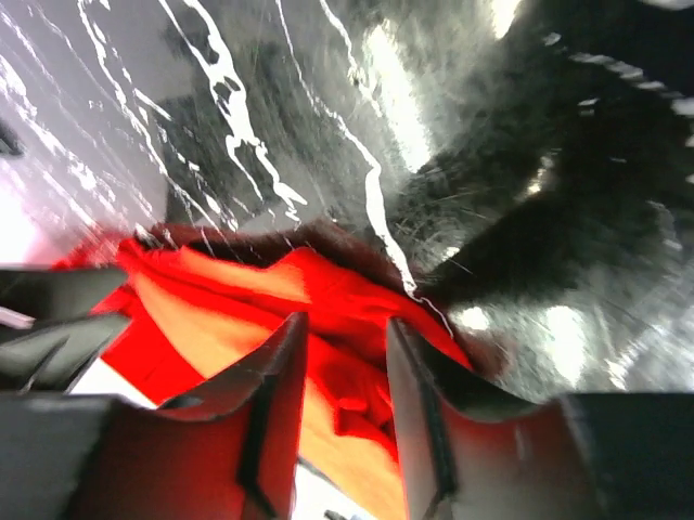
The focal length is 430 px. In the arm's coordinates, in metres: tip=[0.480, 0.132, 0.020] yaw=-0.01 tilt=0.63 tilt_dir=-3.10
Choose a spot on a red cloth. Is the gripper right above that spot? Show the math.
Red cloth: pixel (201, 311)
Going straight down, the gripper lands at: (347, 318)
Gap right in the picture ≈ -0.084 m
Gap up in the picture ≈ -0.055 m
Picture right, in the arm's axes = (cos(yaw), sin(yaw)) = (cos(-0.01), sin(-0.01)) = (1.000, -0.010)
Picture up, in the arm's axes = (-sin(yaw), cos(yaw)) = (0.010, 1.000)
Move = gap right × picture right + gap up × picture up = -0.084 × (1.000, -0.010) + (-0.055) × (0.010, 1.000) = (-0.085, -0.054) m
New position = tip + move = (0.480, 0.132) + (-0.085, -0.054) = (0.395, 0.078) m
Distance to move = √((-0.085)² + (-0.054)²) = 0.101 m
Lined up (within 0.02 m)? 0.101 ≥ 0.02, so no
